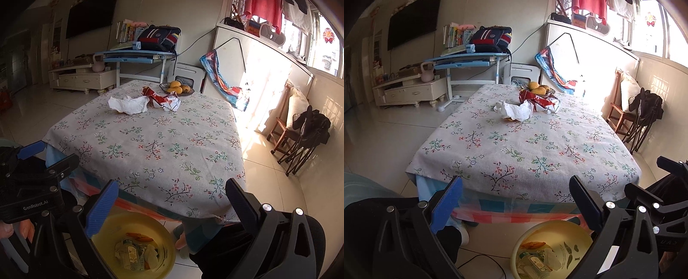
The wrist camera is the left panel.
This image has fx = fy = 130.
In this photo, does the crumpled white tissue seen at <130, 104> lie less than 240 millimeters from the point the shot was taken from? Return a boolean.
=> false
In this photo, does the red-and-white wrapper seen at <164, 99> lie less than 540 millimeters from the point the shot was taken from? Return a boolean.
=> true
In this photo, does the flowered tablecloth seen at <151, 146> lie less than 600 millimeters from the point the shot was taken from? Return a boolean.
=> true
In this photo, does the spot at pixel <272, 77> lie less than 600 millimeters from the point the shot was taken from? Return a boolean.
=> false
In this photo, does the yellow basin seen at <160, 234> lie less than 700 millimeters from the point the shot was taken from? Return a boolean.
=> true
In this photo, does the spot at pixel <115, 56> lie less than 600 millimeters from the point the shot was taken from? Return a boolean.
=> false
